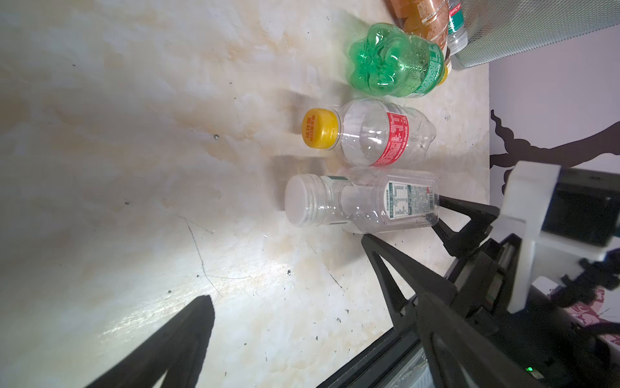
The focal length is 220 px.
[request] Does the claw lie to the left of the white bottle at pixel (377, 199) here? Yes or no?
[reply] Yes
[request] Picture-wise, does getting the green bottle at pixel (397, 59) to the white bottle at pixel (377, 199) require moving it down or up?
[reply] down
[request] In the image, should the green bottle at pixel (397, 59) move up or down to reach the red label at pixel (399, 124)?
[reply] down
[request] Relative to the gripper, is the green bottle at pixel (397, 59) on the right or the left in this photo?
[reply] right
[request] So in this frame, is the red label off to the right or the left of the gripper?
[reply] right
